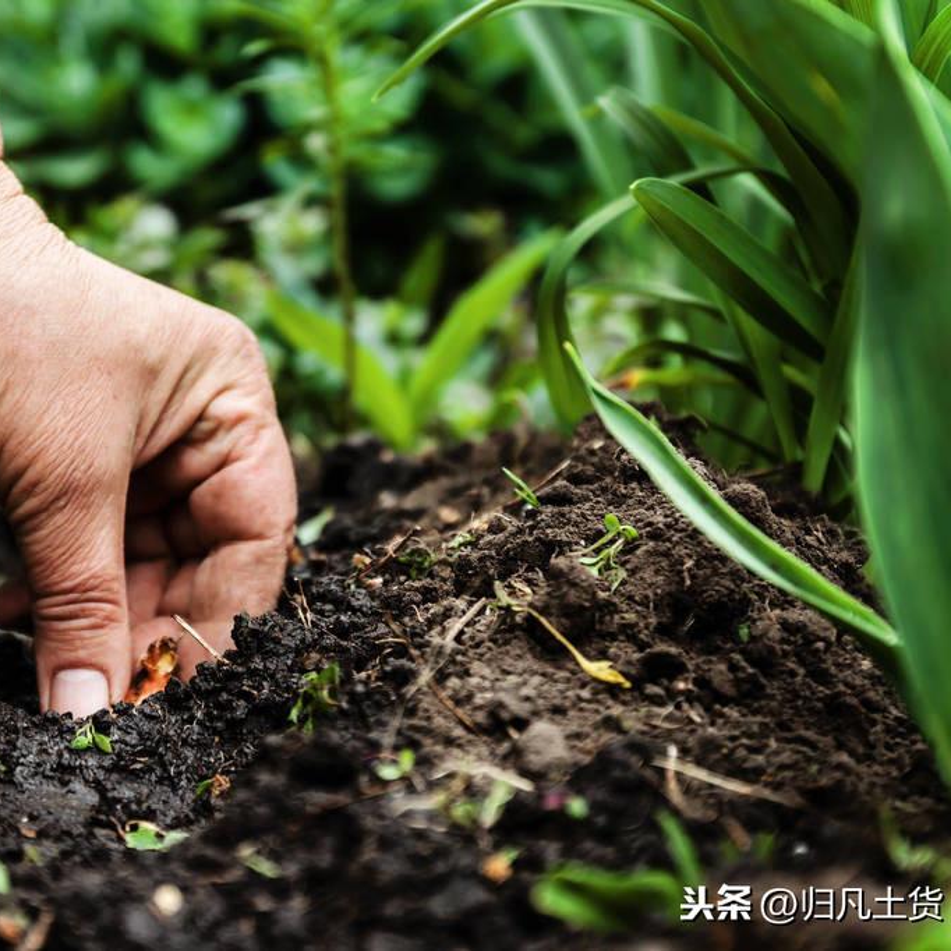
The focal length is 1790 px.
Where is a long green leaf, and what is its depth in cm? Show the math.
Position in the image: (734, 522)
Edges: (565, 352), (900, 668)
Span in the image = sqrt((900 - 565)^2 + (668 - 352)^2) = 461 px
Physical span ≈ 9.2 cm
Distance = focal length * physical span / span in the image = 1790 * 9.2 / 461 = 35.7 cm
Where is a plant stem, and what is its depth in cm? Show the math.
Position in the image: (340, 200)
Edges: (328, 7), (349, 427)
Span in the image = sqrt((349 - 328)^2 + (427 - 7)^2) = 421 px
Physical span ≈ 14.2 cm
Distance = focal length * physical span / span in the image = 1790 * 14.2 / 421 = 60.4 cm
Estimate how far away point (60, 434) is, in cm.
43.4
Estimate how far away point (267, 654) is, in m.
0.422
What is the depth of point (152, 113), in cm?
85.6
